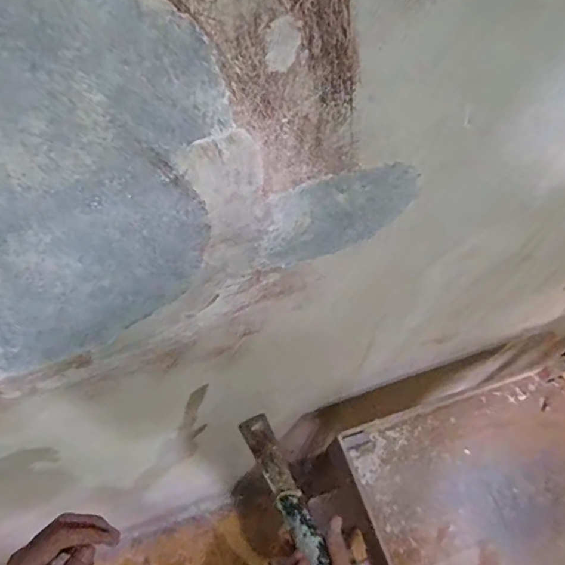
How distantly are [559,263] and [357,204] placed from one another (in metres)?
0.505

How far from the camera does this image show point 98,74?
0.748 feet

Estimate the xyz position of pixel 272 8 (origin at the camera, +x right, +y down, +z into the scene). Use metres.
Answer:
(-0.005, -0.134, 0.236)

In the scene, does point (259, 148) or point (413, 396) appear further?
point (413, 396)

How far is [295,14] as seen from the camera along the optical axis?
24.3 centimetres

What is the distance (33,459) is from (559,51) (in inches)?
28.13

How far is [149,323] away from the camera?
439mm

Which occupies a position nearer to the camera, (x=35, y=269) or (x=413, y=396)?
(x=35, y=269)

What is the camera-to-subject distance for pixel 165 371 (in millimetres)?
543

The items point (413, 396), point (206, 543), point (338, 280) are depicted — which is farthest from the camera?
point (206, 543)

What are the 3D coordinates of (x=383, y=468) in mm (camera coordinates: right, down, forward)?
(186, 344, 869)

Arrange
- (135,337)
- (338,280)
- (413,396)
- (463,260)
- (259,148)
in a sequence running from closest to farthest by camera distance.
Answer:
(259,148) < (135,337) < (338,280) < (463,260) < (413,396)

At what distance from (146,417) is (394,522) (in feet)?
1.591

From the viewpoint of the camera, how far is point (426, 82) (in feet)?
1.052

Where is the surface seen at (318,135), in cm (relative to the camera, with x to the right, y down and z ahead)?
(2.4, -9.8, 32.2)

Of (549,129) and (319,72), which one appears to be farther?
(549,129)

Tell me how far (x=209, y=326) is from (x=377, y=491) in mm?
547

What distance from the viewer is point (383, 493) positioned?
84.8cm

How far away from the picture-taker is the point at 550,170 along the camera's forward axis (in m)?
0.486

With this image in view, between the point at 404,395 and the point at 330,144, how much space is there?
35.83 inches

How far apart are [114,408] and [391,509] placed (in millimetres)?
538

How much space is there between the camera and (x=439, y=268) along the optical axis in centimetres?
57.8

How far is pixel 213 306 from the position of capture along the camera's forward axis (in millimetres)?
460
